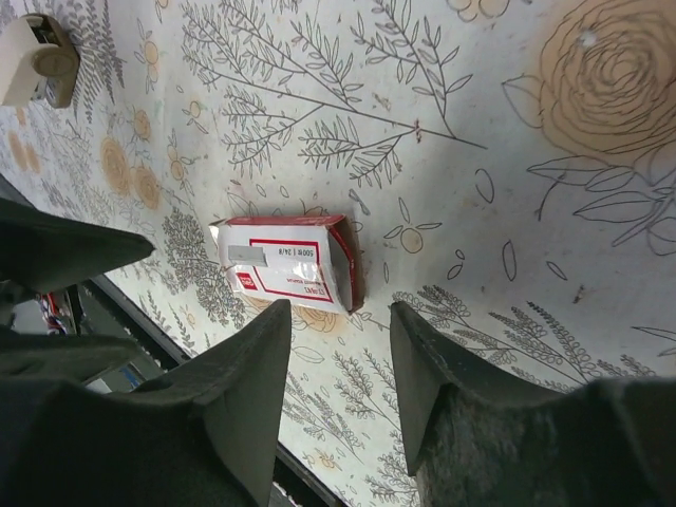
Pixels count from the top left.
How far apart sideways are the gripper tips and the box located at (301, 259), and in what direction (centimetres)?
Answer:
1.5 cm left.
